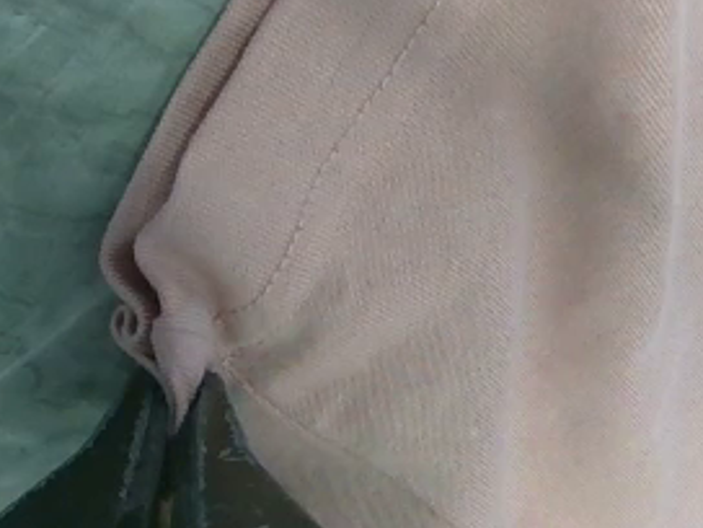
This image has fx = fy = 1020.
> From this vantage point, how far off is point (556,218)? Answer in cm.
Estimated at 16.9 centimetres.
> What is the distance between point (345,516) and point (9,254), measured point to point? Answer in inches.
It comes to 3.1 inches.
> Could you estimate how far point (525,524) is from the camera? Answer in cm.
The depth is 19.9 centimetres.
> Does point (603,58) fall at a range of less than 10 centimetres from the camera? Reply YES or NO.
NO.
